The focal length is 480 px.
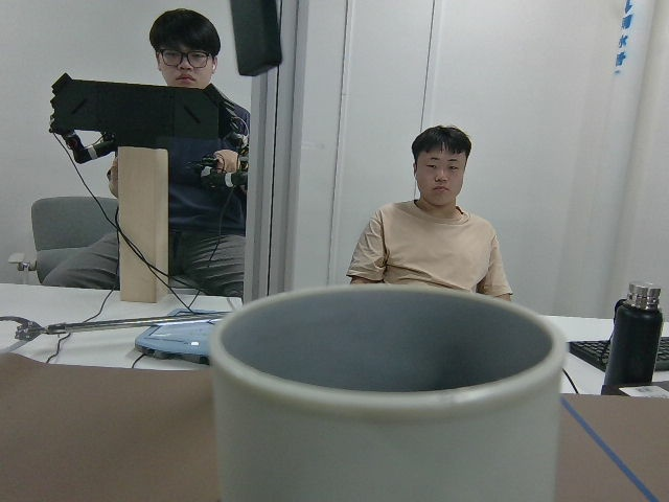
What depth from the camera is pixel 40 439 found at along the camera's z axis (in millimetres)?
488

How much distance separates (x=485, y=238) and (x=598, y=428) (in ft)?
3.86

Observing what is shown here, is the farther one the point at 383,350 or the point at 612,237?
the point at 612,237

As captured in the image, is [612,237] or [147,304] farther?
[612,237]

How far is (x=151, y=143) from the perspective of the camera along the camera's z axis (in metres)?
1.19

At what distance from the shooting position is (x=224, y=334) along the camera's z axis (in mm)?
124

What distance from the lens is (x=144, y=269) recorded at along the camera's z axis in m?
1.24

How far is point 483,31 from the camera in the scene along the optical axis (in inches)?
94.88

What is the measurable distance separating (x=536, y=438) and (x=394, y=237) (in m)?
1.62

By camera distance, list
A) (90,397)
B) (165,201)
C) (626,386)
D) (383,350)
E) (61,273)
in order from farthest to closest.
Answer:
1. (61,273)
2. (165,201)
3. (626,386)
4. (90,397)
5. (383,350)

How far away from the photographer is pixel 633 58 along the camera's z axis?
215.4cm

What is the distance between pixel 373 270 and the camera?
1.69 metres

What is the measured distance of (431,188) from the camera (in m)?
1.63

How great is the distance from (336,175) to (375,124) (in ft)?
1.06

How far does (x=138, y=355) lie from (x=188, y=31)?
1.06 metres

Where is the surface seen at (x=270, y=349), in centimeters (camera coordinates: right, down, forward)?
(-1.9, 2.9, 14.1)

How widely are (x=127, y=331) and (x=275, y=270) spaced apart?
0.60 m

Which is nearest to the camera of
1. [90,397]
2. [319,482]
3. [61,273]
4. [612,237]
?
[319,482]

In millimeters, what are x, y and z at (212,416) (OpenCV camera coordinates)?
(-140, 191, 551)

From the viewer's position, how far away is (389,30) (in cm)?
238.6

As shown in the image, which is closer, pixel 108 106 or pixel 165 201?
pixel 108 106

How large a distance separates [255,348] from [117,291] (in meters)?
1.34

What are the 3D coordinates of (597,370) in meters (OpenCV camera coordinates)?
(0.551, 0.256, 1.017)
